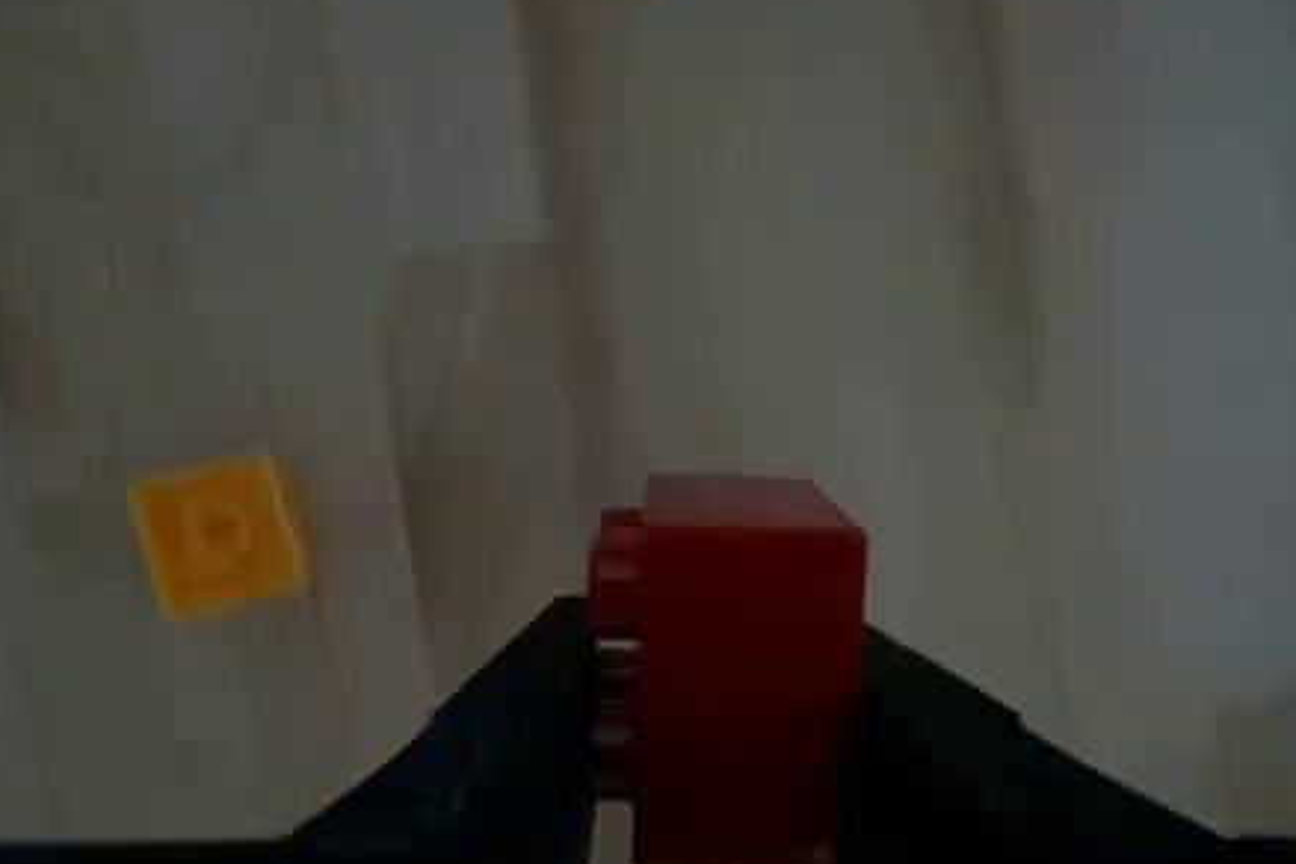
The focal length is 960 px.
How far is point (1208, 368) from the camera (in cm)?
28.4
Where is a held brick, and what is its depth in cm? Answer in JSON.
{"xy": [747, 676], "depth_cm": 8.3}
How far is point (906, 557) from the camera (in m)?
0.269
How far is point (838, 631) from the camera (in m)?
0.082
